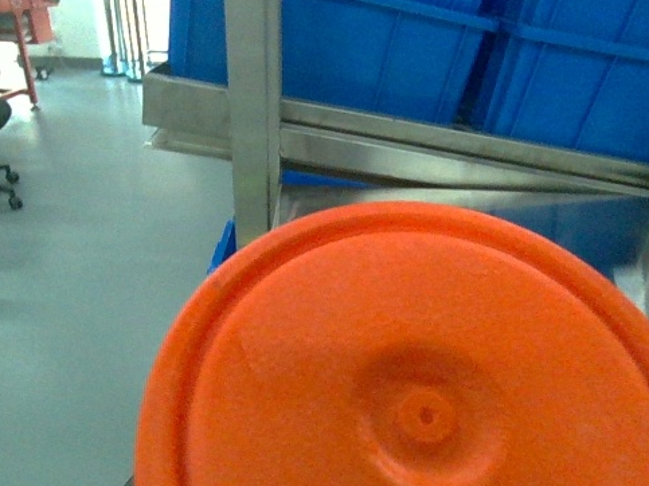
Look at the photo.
What's the camera depth reading for the point at 503,449 (cm)? Leave out the unit.
7.2
How far is the capacitor at 430,414 from me, looking through this camera (cm)? Leave out the unit.
7.2
What's the camera's distance to the point at 210,57 (cm)? Leave out the unit.
78.4
How far is the point at 348,132 from where the picture was taken (cm)? Leave out the unit.
77.8
How far is the capacitor at 430,414 from the point at 386,109 (cm)? Leave out the unit.
81.8
Report the depth value at the point at 356,404. Report lengths in cm. Leave out the unit.
7.4
